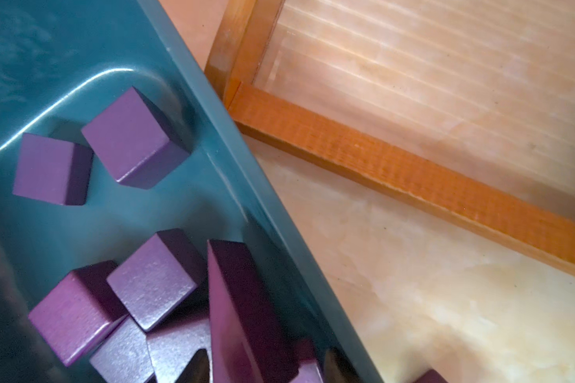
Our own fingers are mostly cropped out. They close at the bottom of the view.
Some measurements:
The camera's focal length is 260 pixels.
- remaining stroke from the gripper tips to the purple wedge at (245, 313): 0.012 m
